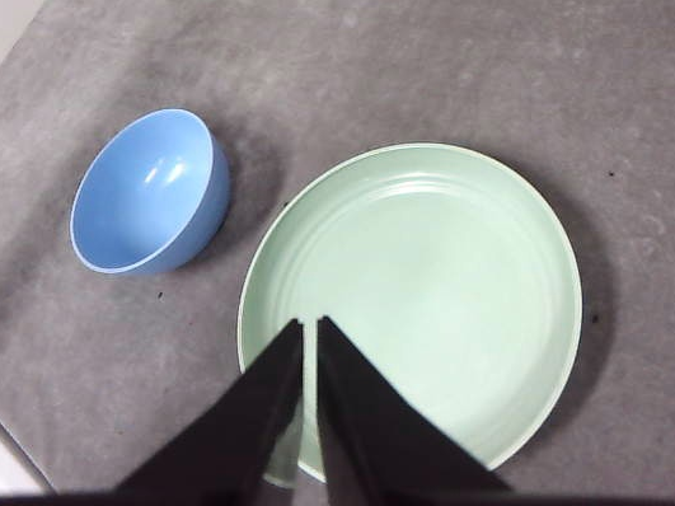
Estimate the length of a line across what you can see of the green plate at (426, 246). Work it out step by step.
Actual size ~ 19.3 cm
Edge pixels: (239, 319), (580, 298)
Apparent size = sqrt((580 - 239)**2 + (319 - 298)**2) = 342 px
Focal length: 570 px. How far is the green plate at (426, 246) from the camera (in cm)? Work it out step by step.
Distance = focal length * actual size / apparent size = 570 * 19.3 / 342 = 32.2 cm
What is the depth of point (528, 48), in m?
0.379
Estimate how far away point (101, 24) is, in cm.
68.6
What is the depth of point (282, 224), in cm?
37.1
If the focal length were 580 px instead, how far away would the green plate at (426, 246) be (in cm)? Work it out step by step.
Distance = focal length * actual size / apparent size = 580 * 19.3 / 342 = 32.7 cm
